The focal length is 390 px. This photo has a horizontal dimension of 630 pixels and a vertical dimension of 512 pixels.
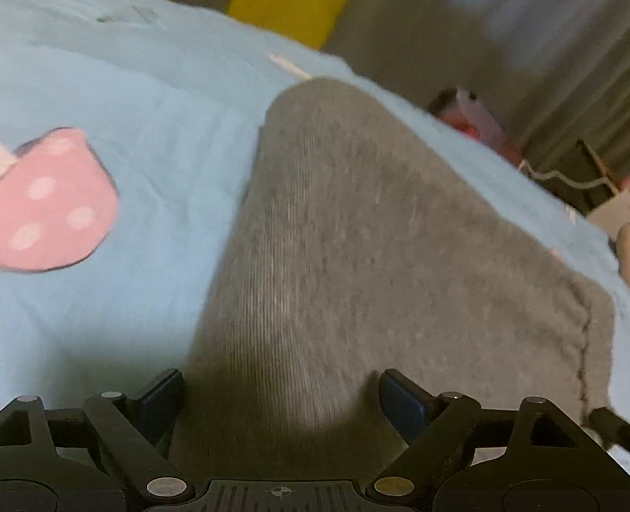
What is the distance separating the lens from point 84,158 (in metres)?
0.205

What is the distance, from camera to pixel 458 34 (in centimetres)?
99.7

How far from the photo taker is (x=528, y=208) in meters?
0.493

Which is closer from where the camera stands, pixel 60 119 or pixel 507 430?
pixel 507 430

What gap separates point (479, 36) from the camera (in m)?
0.996

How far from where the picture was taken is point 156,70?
0.903ft

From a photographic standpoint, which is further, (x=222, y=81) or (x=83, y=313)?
(x=222, y=81)

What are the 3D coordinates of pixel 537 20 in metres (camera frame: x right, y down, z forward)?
(0.722, -0.756, 0.907)

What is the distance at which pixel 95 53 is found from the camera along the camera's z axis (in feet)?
0.853

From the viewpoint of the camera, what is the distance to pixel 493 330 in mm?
212

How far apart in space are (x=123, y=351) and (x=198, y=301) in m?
0.049

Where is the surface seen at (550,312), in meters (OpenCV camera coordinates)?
(0.176, 0.038, 0.246)

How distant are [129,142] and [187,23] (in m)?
0.221

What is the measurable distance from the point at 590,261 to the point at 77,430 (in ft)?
2.321

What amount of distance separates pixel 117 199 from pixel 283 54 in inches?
10.87

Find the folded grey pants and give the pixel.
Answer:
[382,261]

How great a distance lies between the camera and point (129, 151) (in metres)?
0.223

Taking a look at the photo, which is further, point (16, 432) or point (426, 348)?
point (426, 348)
